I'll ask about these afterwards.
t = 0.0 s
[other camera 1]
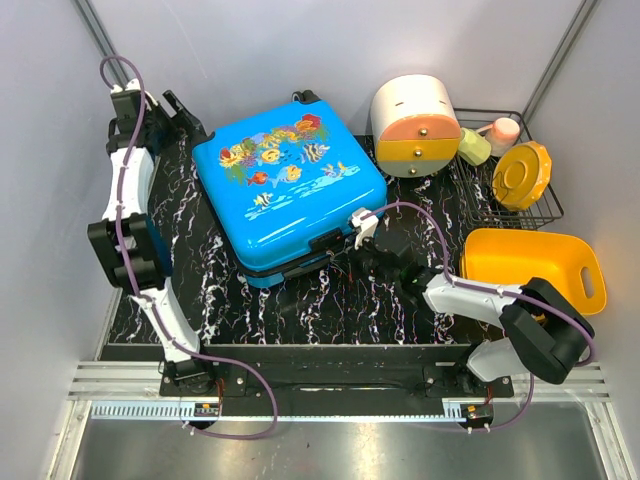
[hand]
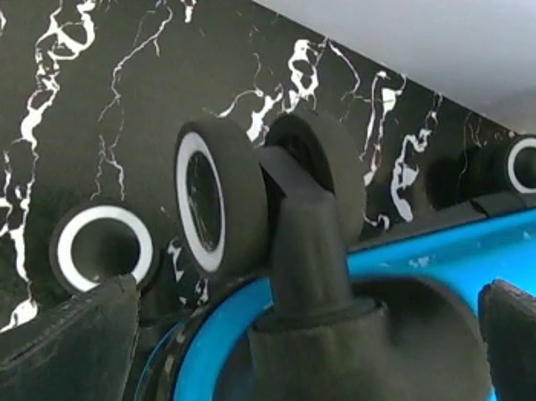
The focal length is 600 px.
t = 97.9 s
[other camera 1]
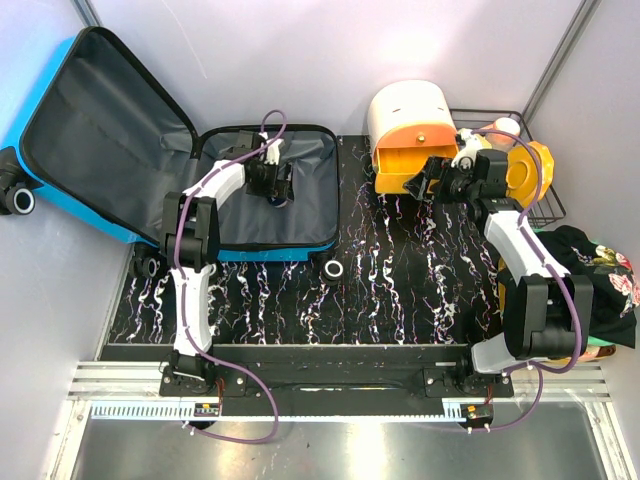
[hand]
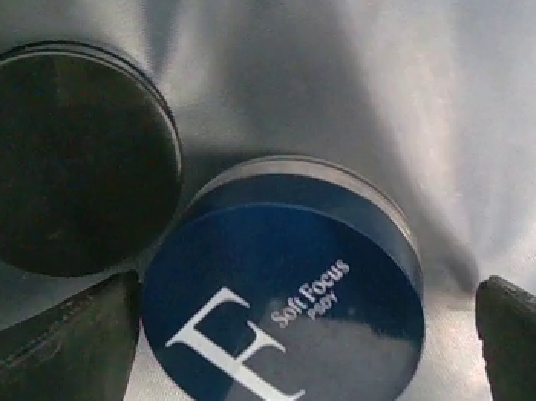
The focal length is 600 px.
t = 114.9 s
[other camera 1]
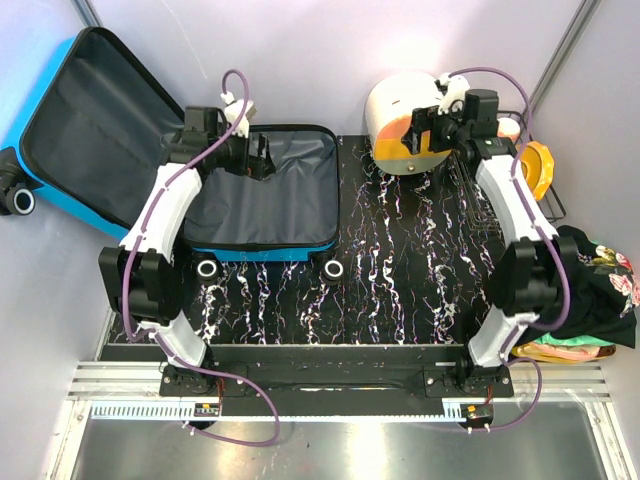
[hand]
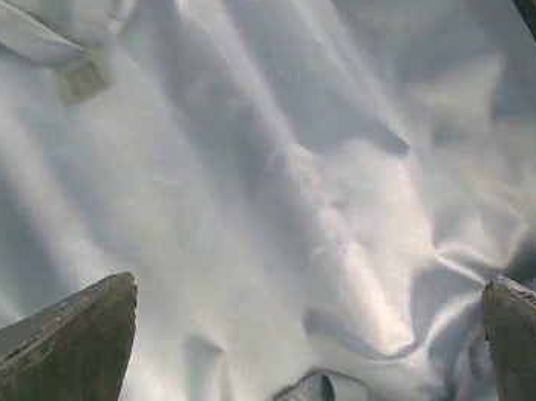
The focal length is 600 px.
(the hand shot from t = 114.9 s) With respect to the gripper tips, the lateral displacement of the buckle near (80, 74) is thirteen centimetres left.
